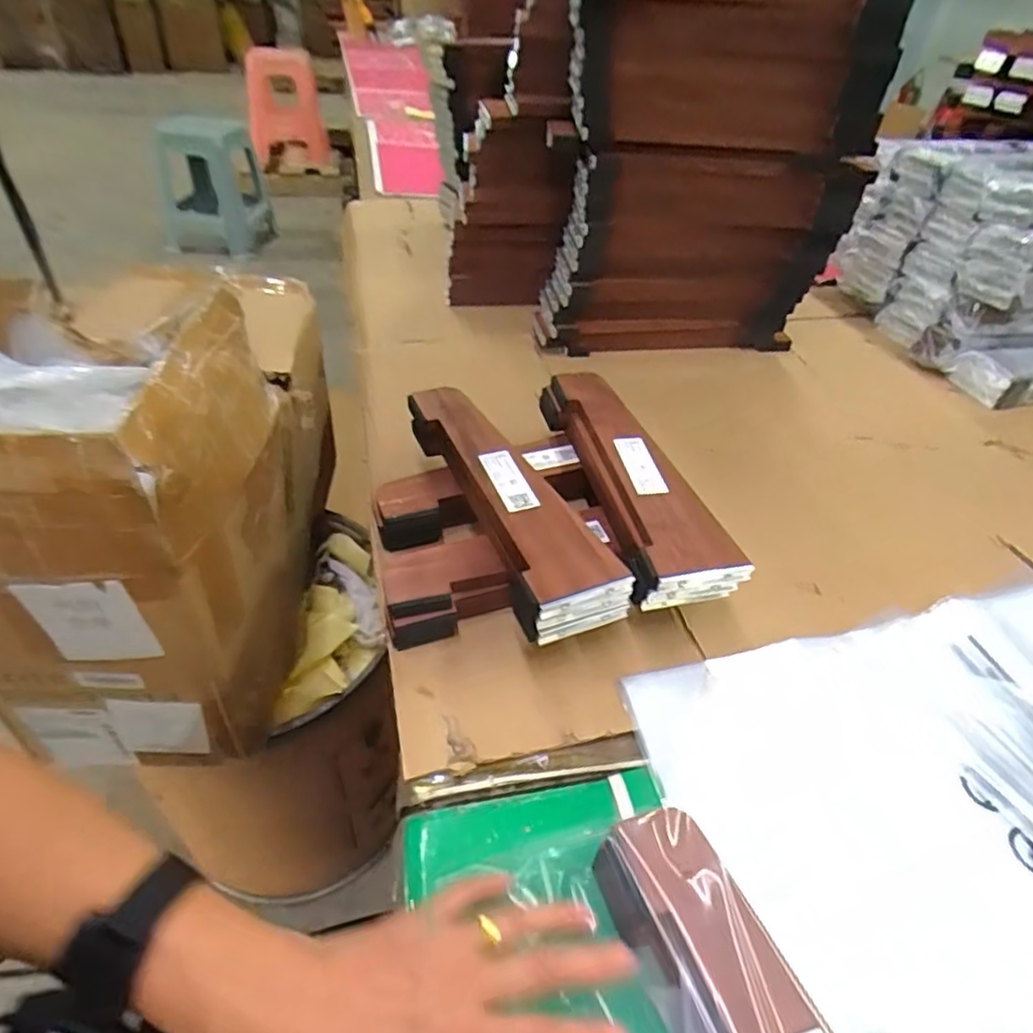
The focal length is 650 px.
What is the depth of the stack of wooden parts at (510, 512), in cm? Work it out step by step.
Opposite edges: (447, 387), (585, 632)
Actual size ~ 25.9 cm
Size in pixels = sqrt((585 - 447)**2 + (632 - 387)**2) = 281 px
Depth = focal length * actual size / size in pixels = 650 * 25.9 / 281 = 59.9 cm
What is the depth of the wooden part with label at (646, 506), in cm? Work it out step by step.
Opposite edges: (551, 377), (727, 597)
Actual size ~ 27.1 cm
Size in pixels = sqrt((727 - 551)**2 + (597 - 377)**2) = 282 px
Depth = focal length * actual size / size in pixels = 650 * 27.1 / 282 = 62.5 cm
